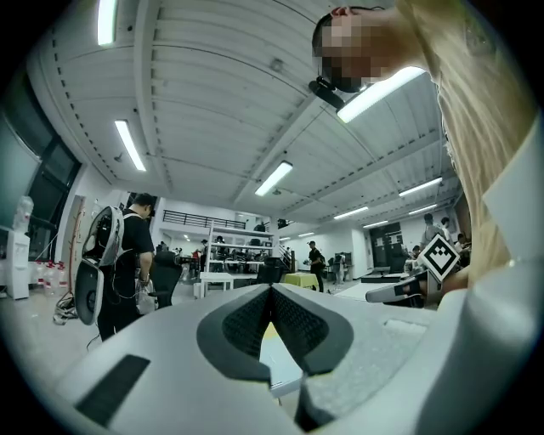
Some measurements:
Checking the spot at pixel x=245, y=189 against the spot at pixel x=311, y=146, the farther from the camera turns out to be the spot at pixel x=245, y=189.
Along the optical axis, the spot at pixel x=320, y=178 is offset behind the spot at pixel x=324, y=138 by 1.06 m.
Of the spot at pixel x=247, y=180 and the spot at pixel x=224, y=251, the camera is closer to the spot at pixel x=247, y=180.
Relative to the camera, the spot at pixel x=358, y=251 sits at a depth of 4.90 m.
